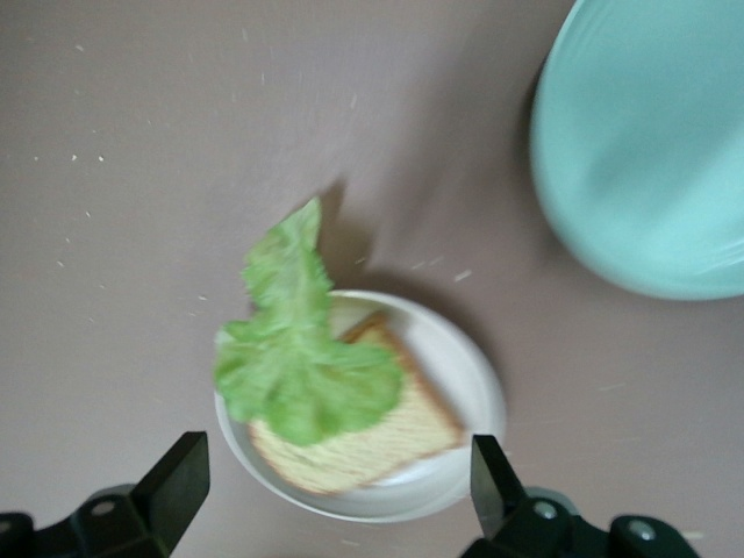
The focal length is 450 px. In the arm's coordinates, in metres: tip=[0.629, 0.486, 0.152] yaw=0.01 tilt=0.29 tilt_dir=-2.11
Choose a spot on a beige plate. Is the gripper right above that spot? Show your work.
Beige plate: at (467, 384)
Spot straight below the gripper: (387, 301)
Error right in the picture ≈ 0.054 m
Error up in the picture ≈ -0.062 m
Picture right, in the arm's axes = (cos(yaw), sin(yaw)) = (cos(0.01), sin(0.01)) = (1.000, 0.010)
Picture up, in the arm's axes = (-sin(yaw), cos(yaw)) = (-0.010, 1.000)
Move = error right × picture right + error up × picture up = 0.054 × (1.000, 0.010) + (-0.062) × (-0.010, 1.000) = (0.055, -0.061) m
Target = tip + move = (0.629, 0.486) + (0.055, -0.061) = (0.684, 0.425) m
Length of the move = √(0.055² + (-0.061)²) = 0.082 m
Lined up (within 0.02 m)? 0.082 ≥ 0.02, so no
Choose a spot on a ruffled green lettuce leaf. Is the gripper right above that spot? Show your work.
Ruffled green lettuce leaf: at (300, 366)
Spot straight below the gripper: (387, 301)
Error right in the picture ≈ -0.041 m
Error up in the picture ≈ -0.019 m
Picture right, in the arm's axes = (cos(yaw), sin(yaw)) = (cos(0.01), sin(0.01)) = (1.000, 0.010)
Picture up, in the arm's axes = (-sin(yaw), cos(yaw)) = (-0.010, 1.000)
Move = error right × picture right + error up × picture up = -0.041 × (1.000, 0.010) + (-0.019) × (-0.010, 1.000) = (-0.041, -0.019) m
Target = tip + move = (0.629, 0.486) + (-0.041, -0.019) = (0.588, 0.467) m
Length of the move = √((-0.041)² + (-0.019)²) = 0.045 m
Lined up (within 0.02 m)? 0.045 ≥ 0.02, so no
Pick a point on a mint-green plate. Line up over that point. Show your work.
Mint-green plate: at (650, 152)
Spot straight below the gripper: (387, 301)
Error right in the picture ≈ 0.147 m
Error up in the picture ≈ 0.091 m
Picture right, in the arm's axes = (cos(yaw), sin(yaw)) = (cos(0.01), sin(0.01)) = (1.000, 0.010)
Picture up, in the arm's axes = (-sin(yaw), cos(yaw)) = (-0.010, 1.000)
Move = error right × picture right + error up × picture up = 0.147 × (1.000, 0.010) + 0.091 × (-0.010, 1.000) = (0.146, 0.092) m
Target = tip + move = (0.629, 0.486) + (0.146, 0.092) = (0.775, 0.578) m
Length of the move = √(0.146² + 0.092²) = 0.173 m
Lined up before moving (within 0.02 m)? 0.173 ≥ 0.02, so no
